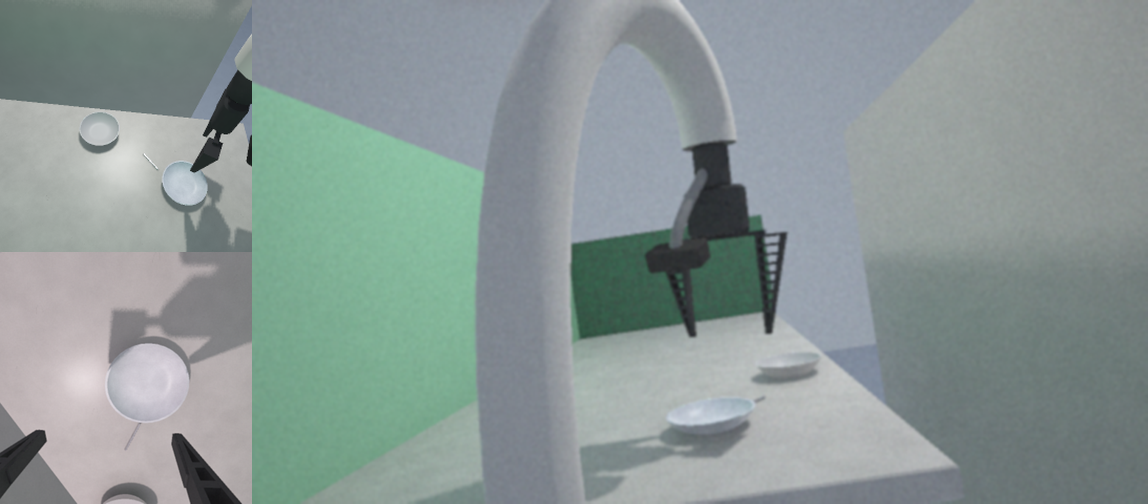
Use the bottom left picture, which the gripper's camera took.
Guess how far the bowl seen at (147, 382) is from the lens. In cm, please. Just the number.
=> 21.2
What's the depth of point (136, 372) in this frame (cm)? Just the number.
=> 20.8
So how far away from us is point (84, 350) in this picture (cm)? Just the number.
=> 20.5
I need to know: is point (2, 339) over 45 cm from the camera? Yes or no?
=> no
